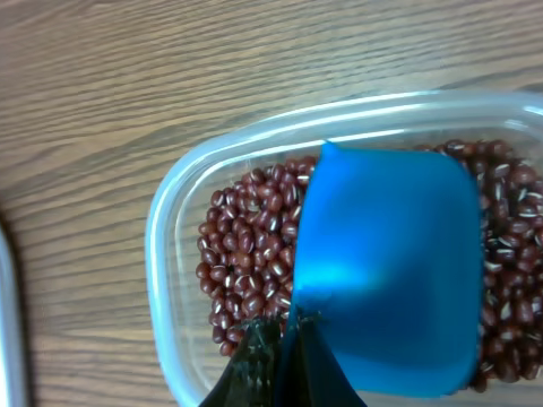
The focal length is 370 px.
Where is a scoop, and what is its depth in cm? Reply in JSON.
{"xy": [387, 277], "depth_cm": 9.5}
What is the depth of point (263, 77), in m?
0.200
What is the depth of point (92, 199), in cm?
22.8
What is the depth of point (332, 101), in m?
0.191
